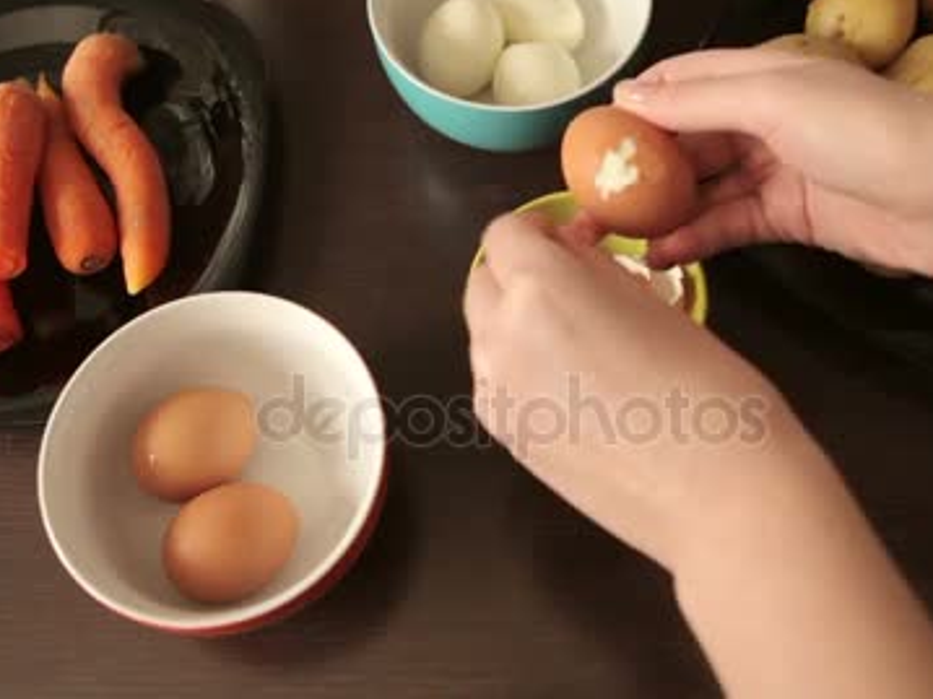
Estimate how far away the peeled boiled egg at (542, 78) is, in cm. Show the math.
Edges: (492, 77), (582, 77)
Real size ~ 6.9 cm
Size in the image = 582 - 492 = 90 px
Focal length ~ 1000 px
Distance from the camera = focal length * real size / size in the image = 1000 * 6.9 / 90 = 76.7 cm
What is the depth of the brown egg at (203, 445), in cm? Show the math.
Edges: (132, 447), (256, 447)
Real size ~ 8.1 cm
Size in the image = 256 - 132 = 124 px
Distance from the camera = focal length * real size / size in the image = 1000 * 8.1 / 124 = 65.3 cm
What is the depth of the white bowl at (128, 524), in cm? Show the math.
Edges: (36, 461), (386, 461)
Real size ~ 22.7 cm
Size in the image = 386 - 36 = 350 px
Distance from the camera = focal length * real size / size in the image = 1000 * 22.7 / 350 = 64.9 cm
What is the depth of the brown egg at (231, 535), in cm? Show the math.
Edges: (164, 543), (297, 543)
Real size ~ 8.0 cm
Size in the image = 297 - 164 = 133 px
Distance from the camera = focal length * real size / size in the image = 1000 * 8.0 / 133 = 60.2 cm
